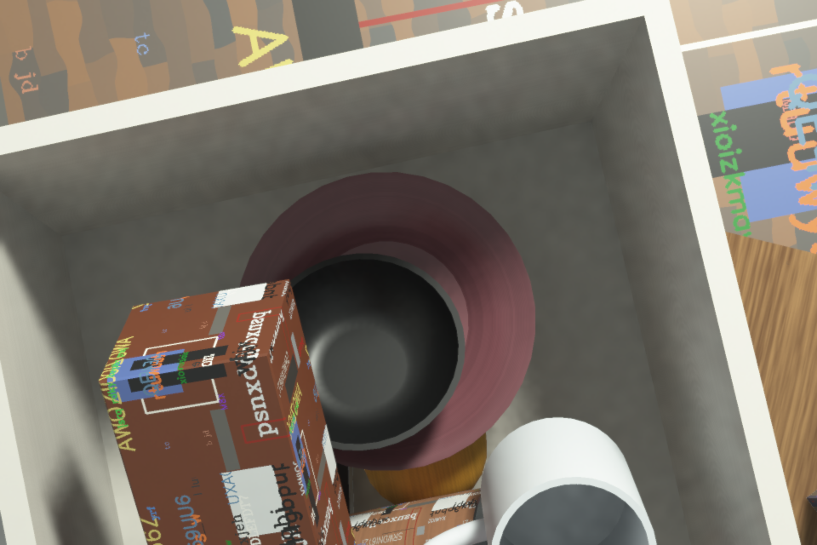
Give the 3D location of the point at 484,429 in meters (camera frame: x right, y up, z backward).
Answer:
(0.035, -0.073, -0.865)

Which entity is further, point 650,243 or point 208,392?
point 650,243

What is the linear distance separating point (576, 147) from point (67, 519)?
1.081 ft

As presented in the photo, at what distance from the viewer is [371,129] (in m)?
0.857

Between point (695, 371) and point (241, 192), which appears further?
point (241, 192)

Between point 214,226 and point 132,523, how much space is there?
155 millimetres

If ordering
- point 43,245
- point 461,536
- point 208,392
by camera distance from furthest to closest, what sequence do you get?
point 43,245
point 461,536
point 208,392

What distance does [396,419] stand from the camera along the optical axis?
858 mm

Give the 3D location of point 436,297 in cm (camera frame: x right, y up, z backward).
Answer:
(1.3, -1.2, -86.2)

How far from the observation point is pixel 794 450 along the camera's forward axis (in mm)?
948

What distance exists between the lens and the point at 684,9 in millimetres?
976

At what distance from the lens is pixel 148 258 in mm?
956

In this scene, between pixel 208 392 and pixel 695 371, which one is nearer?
pixel 208 392

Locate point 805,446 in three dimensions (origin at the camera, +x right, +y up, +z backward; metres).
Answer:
(0.201, -0.088, -0.948)

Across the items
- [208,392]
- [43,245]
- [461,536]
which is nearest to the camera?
[208,392]

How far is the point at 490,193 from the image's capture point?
0.960 m

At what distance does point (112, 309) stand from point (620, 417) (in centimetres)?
26.4

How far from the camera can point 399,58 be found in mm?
747

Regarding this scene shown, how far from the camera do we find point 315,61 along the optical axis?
0.746 m

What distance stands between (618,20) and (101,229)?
328 mm

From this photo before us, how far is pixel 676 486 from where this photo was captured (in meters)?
0.943

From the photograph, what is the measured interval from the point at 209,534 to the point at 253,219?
0.261 metres

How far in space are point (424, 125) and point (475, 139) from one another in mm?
71
